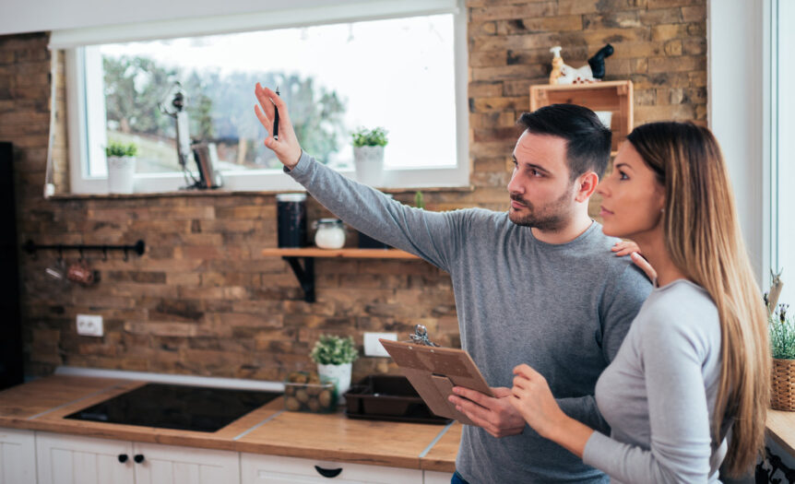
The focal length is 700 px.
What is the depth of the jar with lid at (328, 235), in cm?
261.3
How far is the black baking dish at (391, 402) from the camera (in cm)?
248.0
